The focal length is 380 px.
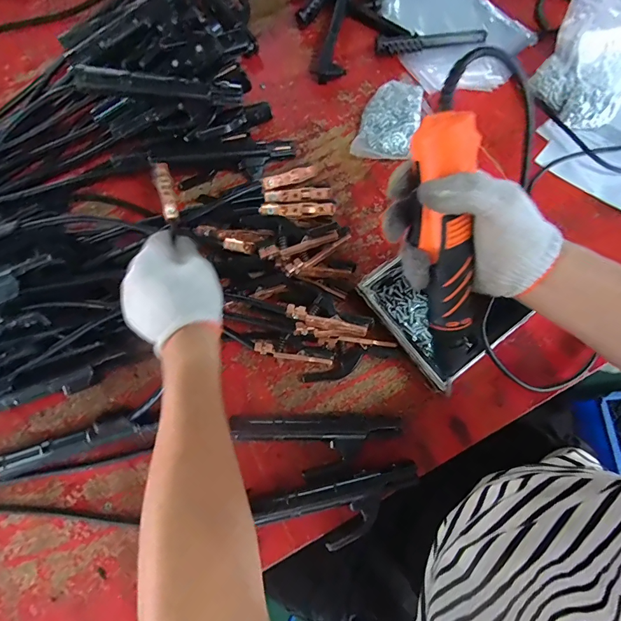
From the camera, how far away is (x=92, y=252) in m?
0.470

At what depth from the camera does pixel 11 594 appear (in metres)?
0.398

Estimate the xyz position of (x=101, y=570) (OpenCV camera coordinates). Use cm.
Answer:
(-22.5, 28.0, 40.5)

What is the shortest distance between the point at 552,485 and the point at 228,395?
0.347m

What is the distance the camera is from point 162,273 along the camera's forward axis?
359 mm

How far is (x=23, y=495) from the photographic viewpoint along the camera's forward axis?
16.74 inches

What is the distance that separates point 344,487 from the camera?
40.3cm

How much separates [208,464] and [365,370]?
22.6 centimetres

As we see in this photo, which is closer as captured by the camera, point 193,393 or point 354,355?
point 193,393

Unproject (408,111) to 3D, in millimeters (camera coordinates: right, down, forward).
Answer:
(141, -287, 542)

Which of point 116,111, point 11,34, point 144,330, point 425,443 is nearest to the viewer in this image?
point 144,330

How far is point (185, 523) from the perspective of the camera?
26.5 cm

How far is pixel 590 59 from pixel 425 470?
59.0 cm

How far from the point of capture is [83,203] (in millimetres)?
528

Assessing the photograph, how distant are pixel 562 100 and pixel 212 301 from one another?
587mm

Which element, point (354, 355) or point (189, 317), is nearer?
point (189, 317)

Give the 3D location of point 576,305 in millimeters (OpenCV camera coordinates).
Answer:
(228, -4, 323)

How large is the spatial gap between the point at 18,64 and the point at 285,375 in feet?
2.180

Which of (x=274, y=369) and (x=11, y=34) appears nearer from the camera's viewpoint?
(x=274, y=369)

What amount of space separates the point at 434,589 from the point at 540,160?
0.571 meters

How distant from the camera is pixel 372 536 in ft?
1.532

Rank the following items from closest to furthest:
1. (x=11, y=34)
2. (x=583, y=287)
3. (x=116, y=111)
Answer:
(x=583, y=287), (x=116, y=111), (x=11, y=34)

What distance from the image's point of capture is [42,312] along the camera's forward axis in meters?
0.429
